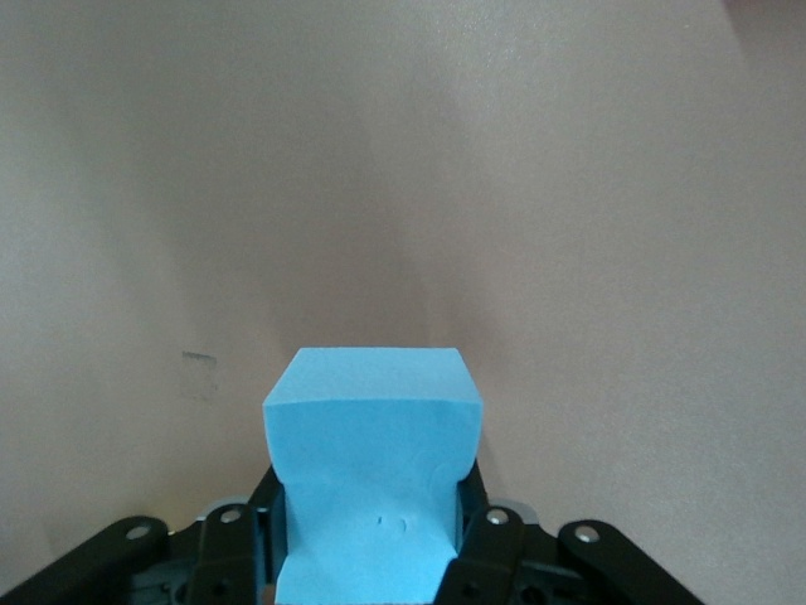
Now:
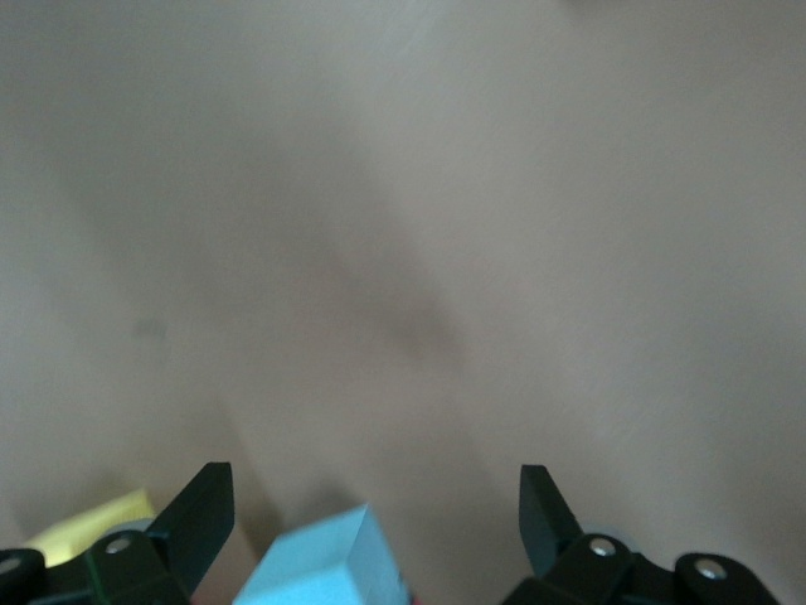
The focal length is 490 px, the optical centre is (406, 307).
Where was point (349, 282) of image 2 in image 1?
[428, 335]
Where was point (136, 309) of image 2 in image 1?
[190, 330]
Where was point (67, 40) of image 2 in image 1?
[151, 29]
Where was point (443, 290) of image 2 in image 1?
[539, 359]
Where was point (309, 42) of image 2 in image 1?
[415, 50]
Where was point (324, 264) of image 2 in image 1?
[401, 309]
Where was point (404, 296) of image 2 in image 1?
[491, 360]
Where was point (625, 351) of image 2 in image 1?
[758, 465]
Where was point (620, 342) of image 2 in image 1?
[752, 453]
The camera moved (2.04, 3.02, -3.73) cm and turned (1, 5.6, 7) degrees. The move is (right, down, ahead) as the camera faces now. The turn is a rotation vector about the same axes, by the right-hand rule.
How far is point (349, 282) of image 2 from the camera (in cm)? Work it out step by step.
Same point in image 1: (428, 335)
Lens distortion: small
Corrected for the turn = (428, 335) rotated by (-1, -5.6, -7) degrees = (384, 344)
Parallax in y = 344 - 282 = 62 px
Pixels from centre = 344 - 307 = 37 px
Depth = (focal length * move down - pixels from centre * move ahead) / parallax = (490 * 3.02 - 37 * (-3.73)) / 62 = (1479.8 - (-138.01)) / 62 = 1617.81 / 62 = 26.1 cm
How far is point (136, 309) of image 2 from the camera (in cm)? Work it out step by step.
Same point in image 1: (190, 330)
Lens distortion: small
Corrected for the turn = (190, 330) rotated by (-1, -5.6, -7) degrees = (135, 370)
Parallax in y = 370 - 309 = 61 px
Pixels from centre = 370 - 307 = 63 px
Depth = (focal length * move down - pixels from centre * move ahead) / parallax = (490 * 3.02 - 63 * (-3.73)) / 61 = (1479.8 - (-234.99)) / 61 = 1714.79 / 61 = 28.1 cm
